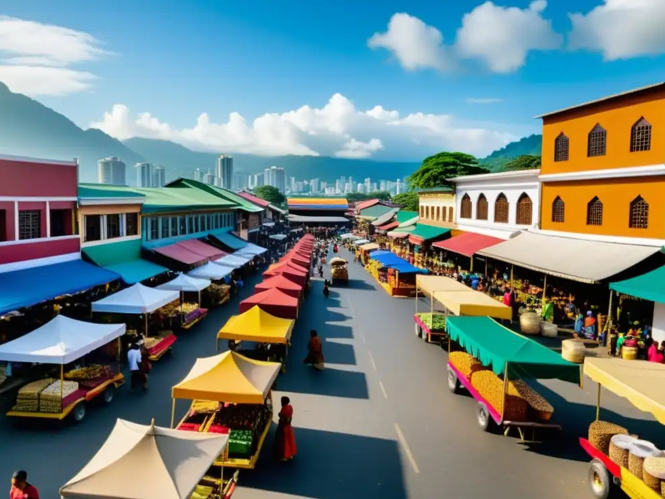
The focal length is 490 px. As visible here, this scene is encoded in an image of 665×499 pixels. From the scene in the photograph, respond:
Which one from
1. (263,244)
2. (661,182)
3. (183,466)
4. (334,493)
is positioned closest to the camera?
(183,466)

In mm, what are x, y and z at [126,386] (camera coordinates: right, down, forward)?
(-5552, 3694, 13158)

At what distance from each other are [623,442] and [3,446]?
11.5 metres

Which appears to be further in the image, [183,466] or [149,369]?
[149,369]

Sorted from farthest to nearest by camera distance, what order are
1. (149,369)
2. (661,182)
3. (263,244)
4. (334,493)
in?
(263,244), (661,182), (149,369), (334,493)

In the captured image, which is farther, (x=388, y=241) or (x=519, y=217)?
(x=388, y=241)

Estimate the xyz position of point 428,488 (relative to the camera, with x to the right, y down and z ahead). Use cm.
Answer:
(170, 420, 857)

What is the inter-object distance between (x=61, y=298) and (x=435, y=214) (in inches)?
1185

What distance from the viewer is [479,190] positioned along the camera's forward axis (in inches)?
1286

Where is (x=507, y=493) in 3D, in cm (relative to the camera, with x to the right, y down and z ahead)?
(304, 423, 845)

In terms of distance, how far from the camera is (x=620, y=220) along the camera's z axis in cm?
1941

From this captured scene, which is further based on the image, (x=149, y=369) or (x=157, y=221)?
(x=157, y=221)

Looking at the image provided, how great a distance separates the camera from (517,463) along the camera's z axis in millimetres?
9477

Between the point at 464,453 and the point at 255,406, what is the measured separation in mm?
4314

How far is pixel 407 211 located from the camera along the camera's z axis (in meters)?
56.1

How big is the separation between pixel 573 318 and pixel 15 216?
2138 centimetres

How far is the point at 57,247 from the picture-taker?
17.5 metres

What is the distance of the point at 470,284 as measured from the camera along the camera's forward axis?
2824 cm

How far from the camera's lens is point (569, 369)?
9.71m

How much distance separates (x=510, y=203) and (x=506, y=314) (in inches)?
596

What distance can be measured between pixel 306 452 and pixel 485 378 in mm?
4430

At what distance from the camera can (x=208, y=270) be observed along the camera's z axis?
24.4 meters

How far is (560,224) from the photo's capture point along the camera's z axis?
23.7 meters
